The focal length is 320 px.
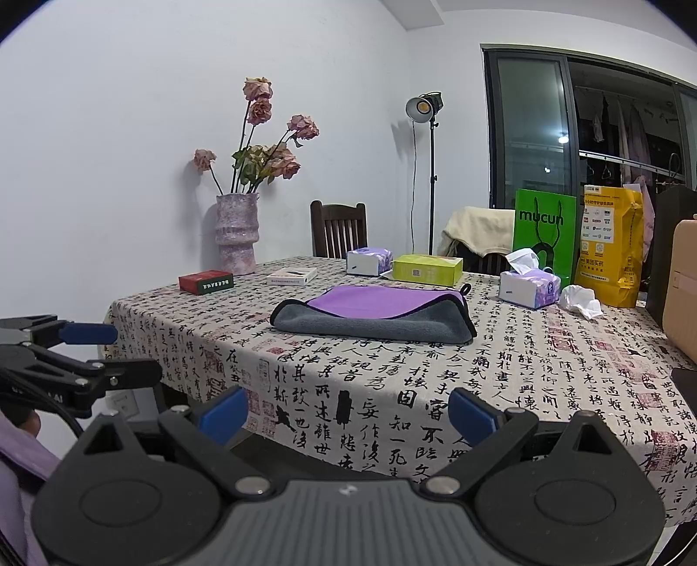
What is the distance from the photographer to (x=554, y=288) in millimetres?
621

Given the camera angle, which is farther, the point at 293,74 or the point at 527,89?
the point at 527,89

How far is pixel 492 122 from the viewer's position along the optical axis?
6.210 ft

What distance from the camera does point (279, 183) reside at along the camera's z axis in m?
1.144

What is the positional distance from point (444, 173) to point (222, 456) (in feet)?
7.565

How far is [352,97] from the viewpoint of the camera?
1.440m

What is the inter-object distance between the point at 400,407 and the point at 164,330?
0.439 metres

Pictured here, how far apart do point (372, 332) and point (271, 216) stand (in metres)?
0.859

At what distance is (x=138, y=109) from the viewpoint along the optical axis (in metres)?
0.596

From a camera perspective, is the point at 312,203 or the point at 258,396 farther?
the point at 312,203

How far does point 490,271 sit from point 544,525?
5.766 ft

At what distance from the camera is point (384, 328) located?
0.446 m

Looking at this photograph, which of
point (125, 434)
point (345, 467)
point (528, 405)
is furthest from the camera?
point (345, 467)

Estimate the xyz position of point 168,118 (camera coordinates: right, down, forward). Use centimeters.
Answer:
(-51.3, -55.2, 68.4)

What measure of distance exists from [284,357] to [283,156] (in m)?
0.623

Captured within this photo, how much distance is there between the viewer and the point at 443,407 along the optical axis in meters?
0.287

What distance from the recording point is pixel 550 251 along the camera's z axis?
73.1cm

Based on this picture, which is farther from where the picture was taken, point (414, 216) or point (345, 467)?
point (414, 216)

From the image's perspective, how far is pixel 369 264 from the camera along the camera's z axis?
878 mm

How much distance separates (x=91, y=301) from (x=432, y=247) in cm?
196.3

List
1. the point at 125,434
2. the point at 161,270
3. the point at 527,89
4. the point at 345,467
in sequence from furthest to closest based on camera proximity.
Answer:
1. the point at 527,89
2. the point at 161,270
3. the point at 345,467
4. the point at 125,434

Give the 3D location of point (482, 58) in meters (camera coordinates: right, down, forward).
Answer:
(0.984, -1.902, 1.697)

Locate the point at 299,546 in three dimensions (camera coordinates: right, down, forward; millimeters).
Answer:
(-8, 36, 40)
